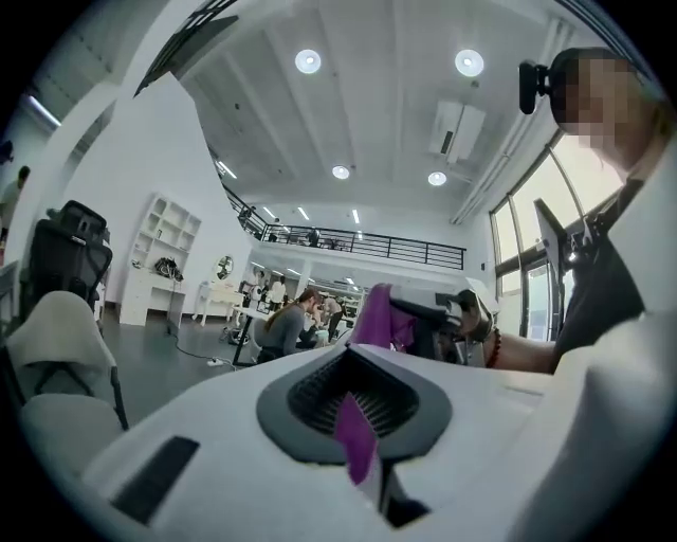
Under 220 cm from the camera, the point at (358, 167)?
No.
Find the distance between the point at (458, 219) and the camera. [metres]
4.600
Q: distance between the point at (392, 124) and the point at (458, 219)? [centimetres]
362.1
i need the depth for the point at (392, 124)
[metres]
3.230
